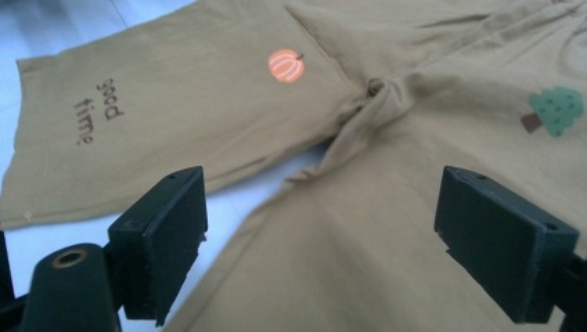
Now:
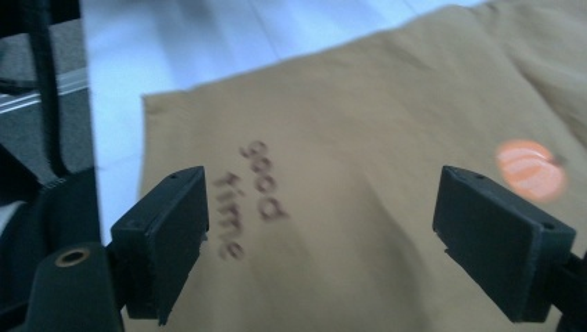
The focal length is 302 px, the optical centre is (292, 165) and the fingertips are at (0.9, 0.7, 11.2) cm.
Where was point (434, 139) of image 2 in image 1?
[231, 60]
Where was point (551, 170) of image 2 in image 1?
[297, 63]
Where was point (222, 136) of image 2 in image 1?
[81, 79]
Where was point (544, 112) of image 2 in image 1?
[297, 32]
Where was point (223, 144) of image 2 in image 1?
[83, 84]
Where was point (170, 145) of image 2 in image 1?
[42, 90]
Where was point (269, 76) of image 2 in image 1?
[118, 39]
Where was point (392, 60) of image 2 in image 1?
[205, 17]
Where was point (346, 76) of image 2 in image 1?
[173, 31]
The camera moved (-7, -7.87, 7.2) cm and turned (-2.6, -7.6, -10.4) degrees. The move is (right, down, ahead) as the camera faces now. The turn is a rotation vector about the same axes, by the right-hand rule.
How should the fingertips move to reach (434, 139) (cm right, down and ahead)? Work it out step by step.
Match in image 1: (231, 60)
Lens distortion: small
Without the rotation = (231, 60) rotated by (2.6, 7.6, 10.4) degrees = (292, 40)
Parallax in x = 292 - 434 = -142 px
Pixels from centre = 292 - 292 = 0 px
Depth = (focal length × move right - pixels from centre × move ahead) / parallax = (302 × (-7) - 0 × 7.2) / (-142) = (-2114 - 0) / (-142) = -2114 / (-142) = 14.9 cm
Right of the camera = (x - centre x) × depth / focal length = (434 - 292) × 14.9 / 302 = 7.0 cm
Down from the camera = (y - centre y) × depth / focal length = (139 - 165) × 14.9 / 302 = -1.3 cm
From the fingertips = (right, down, depth) - fingertips = (7.0, -1.3, 14.9) - (0.9, 0.7, 11.2) = (6.1, -2.0, 3.7) cm
If I closed now, would that point be between the fingertips? no
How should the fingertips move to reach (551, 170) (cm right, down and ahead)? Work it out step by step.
Match in image 1: (297, 63)
Lens distortion: small
Without the rotation = (297, 63) rotated by (2.6, 7.6, 10.4) degrees = (358, 52)
Parallax in x = 358 - 551 = -193 px
Pixels from centre = 358 - 292 = 66 px
Depth = (focal length × move right - pixels from centre × move ahead) / parallax = (302 × (-7) - 66 × 7.2) / (-193) = (-2114 - 475.2) / (-193) = -2589.2 / (-193) = 13.4 cm
Right of the camera = (x - centre x) × depth / focal length = (551 - 292) × 13.4 / 302 = 11.5 cm
Down from the camera = (y - centre y) × depth / focal length = (170 - 165) × 13.4 / 302 = 0.2 cm
From the fingertips = (right, down, depth) - fingertips = (11.5, 0.2, 13.4) - (0.9, 0.7, 11.2) = (10.6, -0.5, 2.2) cm
If I closed now, would that point be between the fingertips? no
